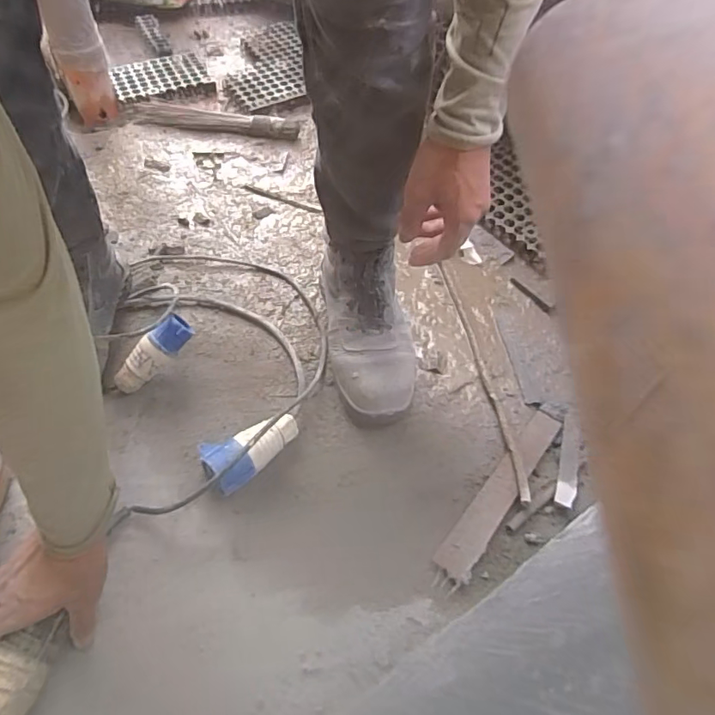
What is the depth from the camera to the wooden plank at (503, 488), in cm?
57.9
